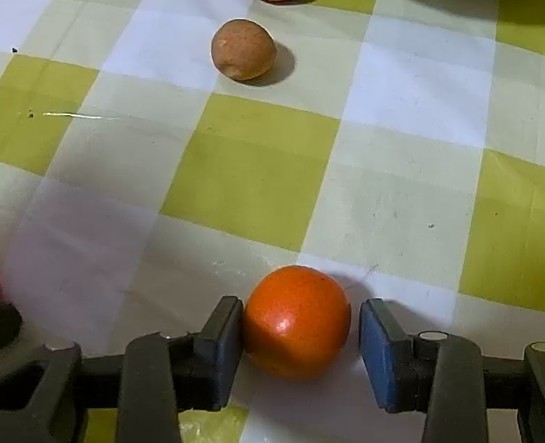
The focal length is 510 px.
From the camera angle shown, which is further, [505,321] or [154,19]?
[154,19]

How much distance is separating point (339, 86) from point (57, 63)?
135 millimetres

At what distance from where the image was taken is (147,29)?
0.230 meters

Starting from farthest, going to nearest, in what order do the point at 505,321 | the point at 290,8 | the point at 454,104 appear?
1. the point at 290,8
2. the point at 454,104
3. the point at 505,321

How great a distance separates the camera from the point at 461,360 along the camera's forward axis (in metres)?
0.087

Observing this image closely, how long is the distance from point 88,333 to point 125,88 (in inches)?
4.21

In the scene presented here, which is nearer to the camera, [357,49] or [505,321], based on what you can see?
[505,321]

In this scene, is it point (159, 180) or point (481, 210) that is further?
point (159, 180)

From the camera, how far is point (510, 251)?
6.84 inches

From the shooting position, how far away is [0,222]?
0.660 ft

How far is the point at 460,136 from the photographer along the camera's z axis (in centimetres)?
19.2

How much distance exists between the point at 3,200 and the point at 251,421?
0.138m

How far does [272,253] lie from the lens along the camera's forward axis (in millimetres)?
186

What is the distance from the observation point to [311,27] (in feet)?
0.722

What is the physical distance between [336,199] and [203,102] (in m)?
0.071

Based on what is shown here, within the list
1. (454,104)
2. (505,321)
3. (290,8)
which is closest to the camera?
(505,321)

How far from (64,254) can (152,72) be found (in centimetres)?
8.8

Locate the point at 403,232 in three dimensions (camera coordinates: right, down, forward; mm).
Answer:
(47, 4, 182)

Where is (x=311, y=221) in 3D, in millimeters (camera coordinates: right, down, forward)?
(14, 0, 188)

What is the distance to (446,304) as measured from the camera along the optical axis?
0.560 ft

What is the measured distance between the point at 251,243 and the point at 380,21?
0.377ft

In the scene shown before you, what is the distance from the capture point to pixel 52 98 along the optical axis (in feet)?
0.727

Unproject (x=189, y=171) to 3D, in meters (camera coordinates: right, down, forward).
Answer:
(-0.032, -0.019, 0.201)
